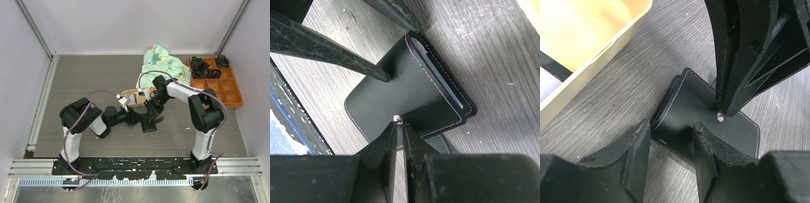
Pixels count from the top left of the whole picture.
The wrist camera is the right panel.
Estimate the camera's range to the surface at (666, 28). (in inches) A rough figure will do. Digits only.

9

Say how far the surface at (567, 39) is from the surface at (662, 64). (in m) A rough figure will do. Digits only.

0.09

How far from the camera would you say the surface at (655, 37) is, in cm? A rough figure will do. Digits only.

20

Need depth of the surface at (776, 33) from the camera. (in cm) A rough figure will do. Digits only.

10

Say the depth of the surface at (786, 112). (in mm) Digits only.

297

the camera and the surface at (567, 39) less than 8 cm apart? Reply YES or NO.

NO

